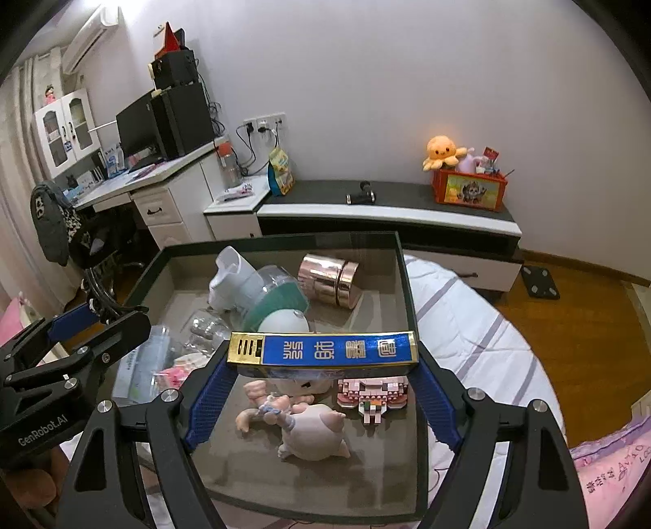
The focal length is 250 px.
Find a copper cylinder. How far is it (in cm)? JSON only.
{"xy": [326, 280], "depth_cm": 21.5}
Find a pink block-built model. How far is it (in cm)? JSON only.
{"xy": [371, 395], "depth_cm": 15.4}
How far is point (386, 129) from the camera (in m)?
0.992
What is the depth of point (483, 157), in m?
0.873
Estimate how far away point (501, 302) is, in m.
1.000
